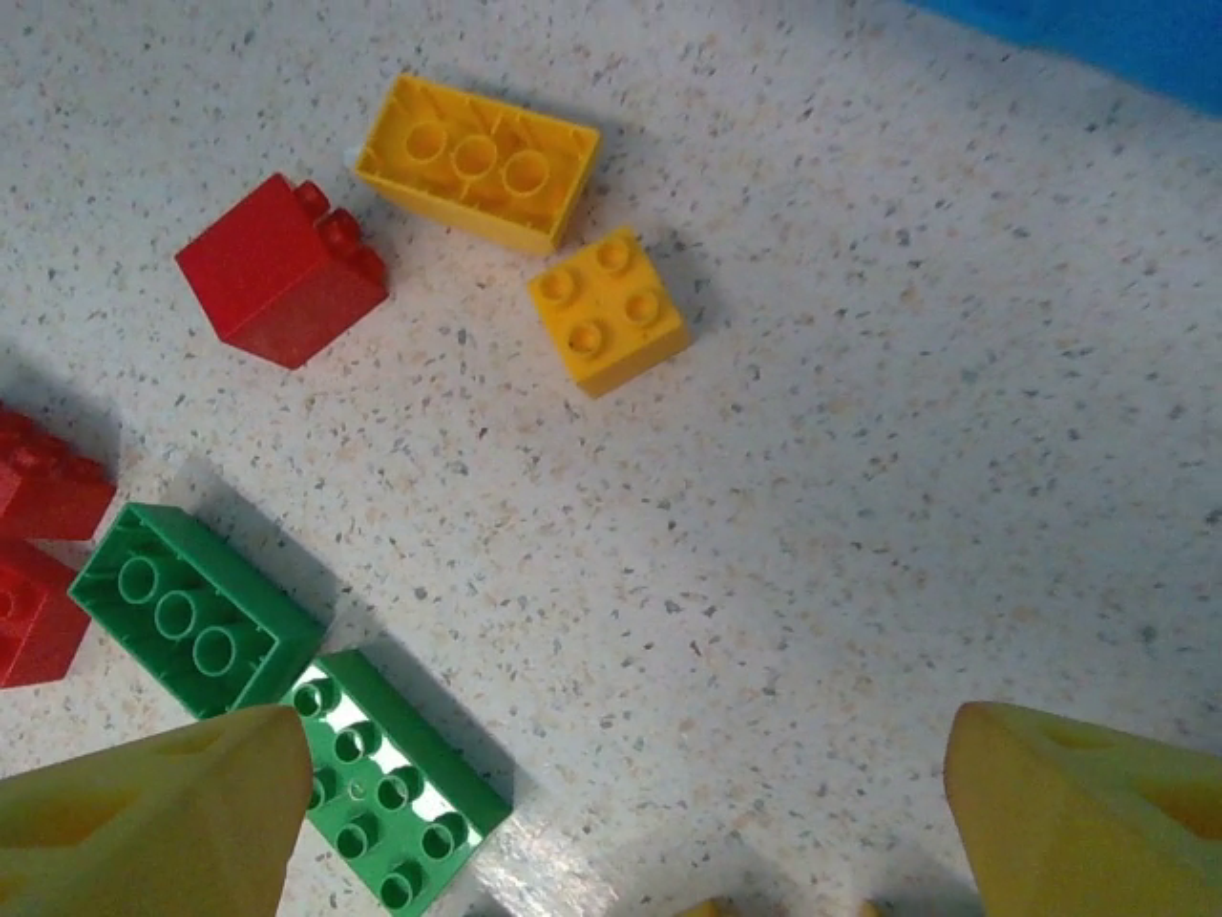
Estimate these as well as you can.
In the wrist camera image, does the yellow square brick at column 608, row 314 need to be moved right or left to be at the red cube at column 281, row 276?
Left
Is the yellow square brick at column 608, row 314 too big across to fit between gripper fingers set to 0.07 m?
No
